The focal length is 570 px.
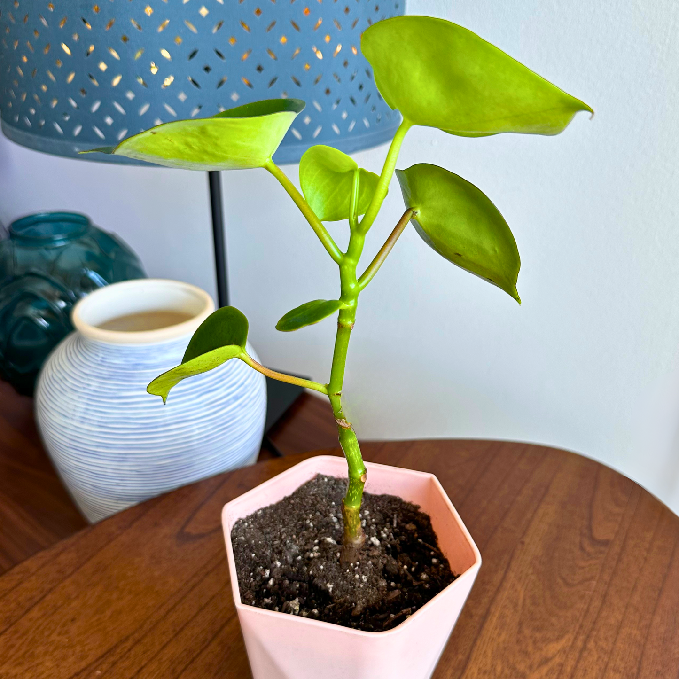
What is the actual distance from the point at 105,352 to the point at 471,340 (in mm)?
464

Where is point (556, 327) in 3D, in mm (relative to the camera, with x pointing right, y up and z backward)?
(264, 14, -697)

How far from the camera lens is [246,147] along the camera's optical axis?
0.23m

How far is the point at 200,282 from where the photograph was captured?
3.30 ft

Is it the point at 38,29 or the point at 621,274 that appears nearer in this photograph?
the point at 38,29

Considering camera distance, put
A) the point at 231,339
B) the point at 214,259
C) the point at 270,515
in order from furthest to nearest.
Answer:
the point at 214,259 > the point at 270,515 > the point at 231,339

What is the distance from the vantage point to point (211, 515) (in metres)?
0.53

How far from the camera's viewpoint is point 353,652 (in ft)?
0.97

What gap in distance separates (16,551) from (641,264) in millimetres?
708

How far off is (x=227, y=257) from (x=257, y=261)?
6cm

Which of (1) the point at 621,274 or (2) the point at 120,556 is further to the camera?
(1) the point at 621,274

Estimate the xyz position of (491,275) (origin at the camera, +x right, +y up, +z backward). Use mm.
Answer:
(70, 29, -264)

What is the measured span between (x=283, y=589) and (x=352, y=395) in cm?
58

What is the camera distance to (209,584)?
46 centimetres

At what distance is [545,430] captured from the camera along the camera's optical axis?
2.51ft

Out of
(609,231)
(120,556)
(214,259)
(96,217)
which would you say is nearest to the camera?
(120,556)

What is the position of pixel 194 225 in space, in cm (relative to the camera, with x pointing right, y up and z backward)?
(-24, 19, -94)

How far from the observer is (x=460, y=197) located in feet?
0.89

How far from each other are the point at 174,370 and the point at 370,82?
330mm

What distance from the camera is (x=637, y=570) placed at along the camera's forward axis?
468 mm

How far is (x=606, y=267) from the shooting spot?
63 cm

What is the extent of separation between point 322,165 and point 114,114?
0.64 feet
